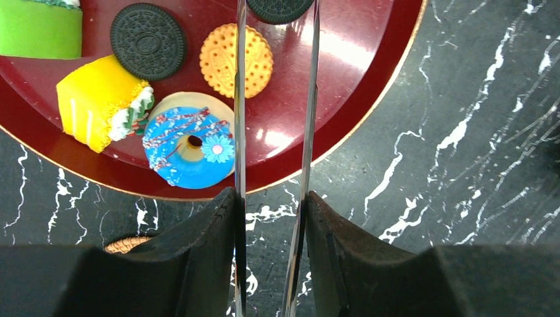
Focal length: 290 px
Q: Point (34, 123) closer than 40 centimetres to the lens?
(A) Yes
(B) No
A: A
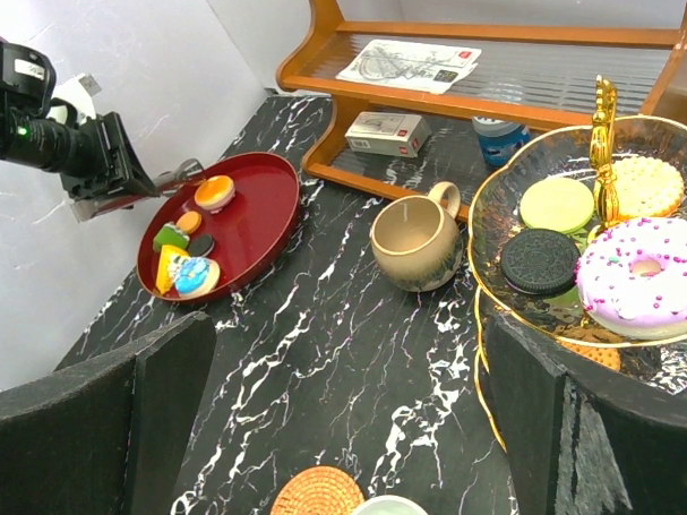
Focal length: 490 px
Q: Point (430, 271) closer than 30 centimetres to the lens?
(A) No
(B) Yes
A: A
